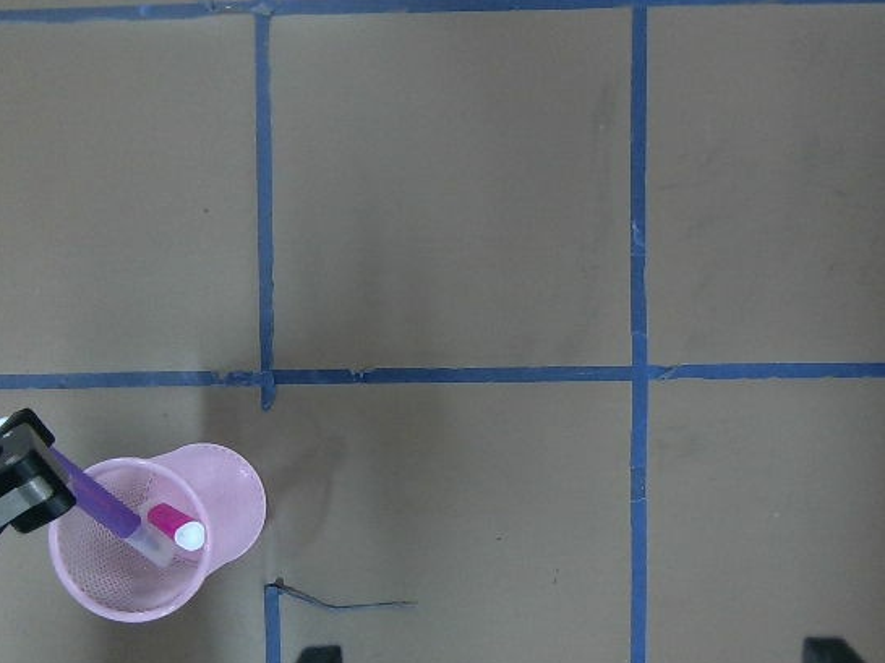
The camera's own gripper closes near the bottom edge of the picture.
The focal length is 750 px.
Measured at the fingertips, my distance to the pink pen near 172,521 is 32.4 cm.
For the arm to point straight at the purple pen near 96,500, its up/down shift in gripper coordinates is 2.6 cm down.
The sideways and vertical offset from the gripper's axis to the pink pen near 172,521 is 20.0 cm left and 4.4 cm down.
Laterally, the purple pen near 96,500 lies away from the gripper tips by 22.8 cm left.
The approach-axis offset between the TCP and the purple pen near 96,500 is 22.8 cm.
